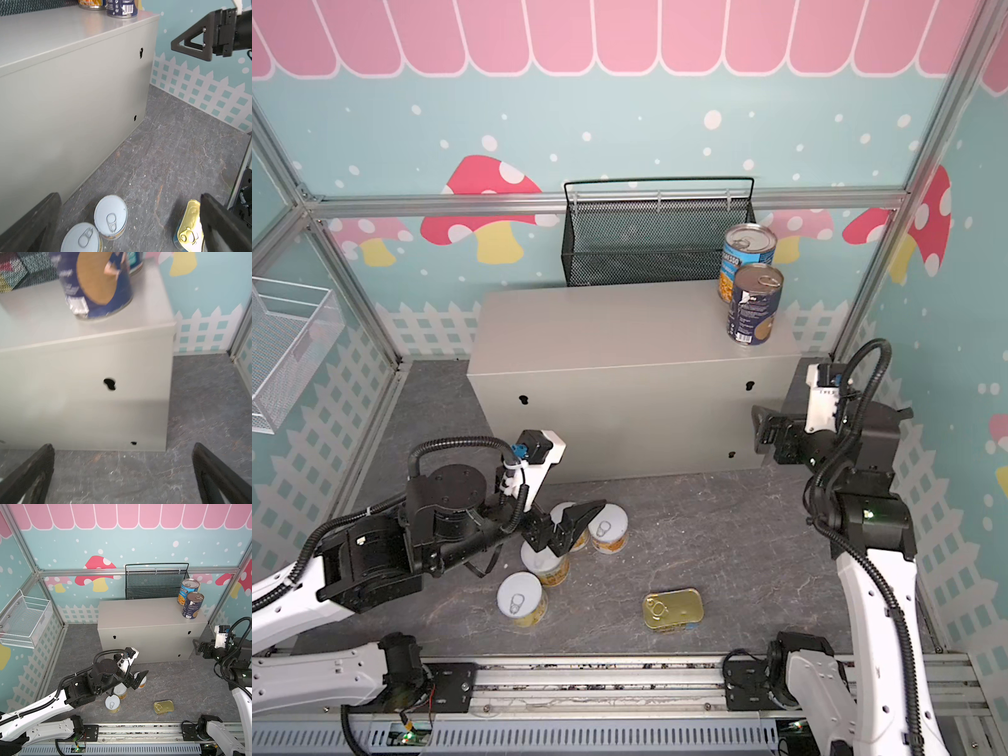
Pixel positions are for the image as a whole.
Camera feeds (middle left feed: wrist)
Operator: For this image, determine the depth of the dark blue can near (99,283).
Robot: 4.7 in
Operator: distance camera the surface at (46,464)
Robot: 3.4 in
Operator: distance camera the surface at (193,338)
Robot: 21.9 in
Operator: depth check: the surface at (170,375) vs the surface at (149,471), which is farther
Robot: the surface at (149,471)
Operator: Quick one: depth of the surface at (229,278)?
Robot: 15.8 in
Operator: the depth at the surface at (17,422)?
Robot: 11.4 in
